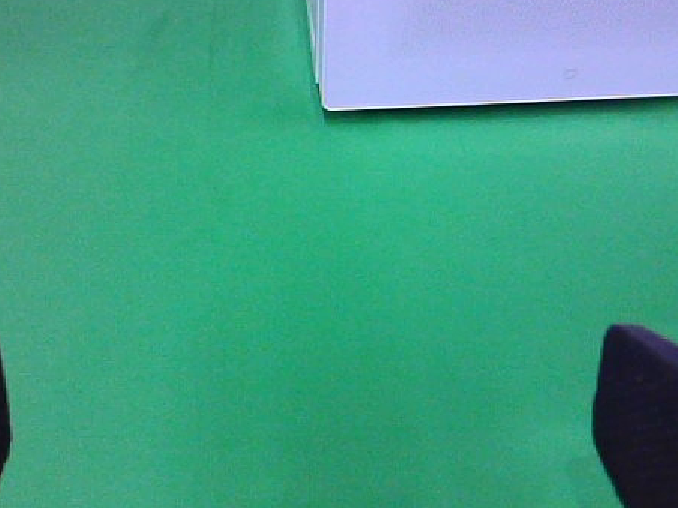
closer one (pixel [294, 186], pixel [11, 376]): pixel [11, 376]
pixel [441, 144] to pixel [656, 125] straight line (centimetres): 15.3
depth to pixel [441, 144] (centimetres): 52.5
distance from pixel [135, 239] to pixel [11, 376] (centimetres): 11.1
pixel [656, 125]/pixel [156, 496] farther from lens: pixel [656, 125]
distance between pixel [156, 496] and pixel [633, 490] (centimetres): 29.4
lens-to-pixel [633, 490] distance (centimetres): 11.6
